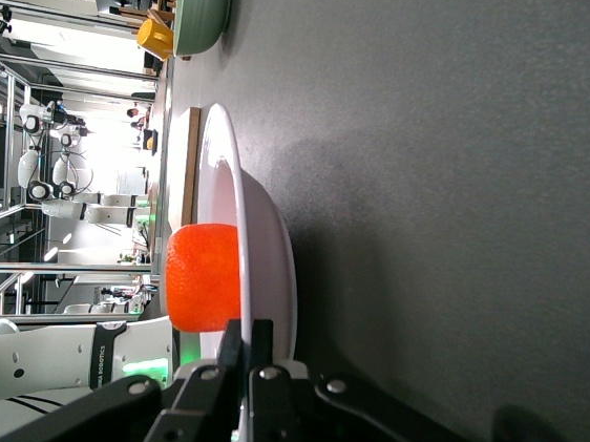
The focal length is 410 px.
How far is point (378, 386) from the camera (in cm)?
14.5
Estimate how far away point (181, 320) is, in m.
0.22
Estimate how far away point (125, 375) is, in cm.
71.7
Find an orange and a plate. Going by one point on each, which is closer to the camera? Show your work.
Orange: pixel (203, 250), depth ≈ 21.3 cm
Plate: pixel (262, 300), depth ≈ 16.5 cm
Compare the depths: 16.5 < 21.3
Answer: plate
